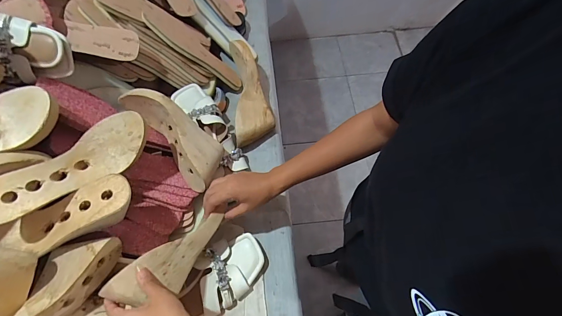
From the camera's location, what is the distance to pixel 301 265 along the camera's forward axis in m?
1.27

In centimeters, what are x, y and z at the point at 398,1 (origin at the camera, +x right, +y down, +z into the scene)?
(61.0, -81.6, 153.9)

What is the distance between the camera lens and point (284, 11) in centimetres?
150.2

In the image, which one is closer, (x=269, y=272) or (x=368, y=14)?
(x=269, y=272)

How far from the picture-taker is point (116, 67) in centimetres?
55.3

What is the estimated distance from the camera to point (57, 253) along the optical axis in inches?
16.78

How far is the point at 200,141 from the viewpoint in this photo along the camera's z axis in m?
0.53

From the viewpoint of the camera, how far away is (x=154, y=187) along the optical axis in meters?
0.52

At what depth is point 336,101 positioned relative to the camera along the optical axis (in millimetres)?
1643

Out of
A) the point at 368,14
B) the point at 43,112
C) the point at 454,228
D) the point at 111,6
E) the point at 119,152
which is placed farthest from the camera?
the point at 368,14

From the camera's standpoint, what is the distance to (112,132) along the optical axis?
46.0 cm

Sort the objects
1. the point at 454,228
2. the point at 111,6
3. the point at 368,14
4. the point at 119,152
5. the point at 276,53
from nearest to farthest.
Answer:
the point at 454,228 < the point at 119,152 < the point at 111,6 < the point at 368,14 < the point at 276,53

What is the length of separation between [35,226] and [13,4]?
33.0 centimetres

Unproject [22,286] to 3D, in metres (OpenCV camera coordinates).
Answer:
(-0.332, 0.166, 0.378)

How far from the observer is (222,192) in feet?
1.51

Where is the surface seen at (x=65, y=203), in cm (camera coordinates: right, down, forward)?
(-30.9, 6.5, 42.2)

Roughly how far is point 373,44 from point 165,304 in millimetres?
1726

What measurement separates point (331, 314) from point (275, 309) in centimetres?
82.1

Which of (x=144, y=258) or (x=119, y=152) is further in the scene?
(x=119, y=152)

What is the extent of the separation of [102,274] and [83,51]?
14.38 inches

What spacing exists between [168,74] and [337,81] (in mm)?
1227

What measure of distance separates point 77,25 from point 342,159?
49.4 centimetres

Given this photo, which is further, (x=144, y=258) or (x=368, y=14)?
(x=368, y=14)
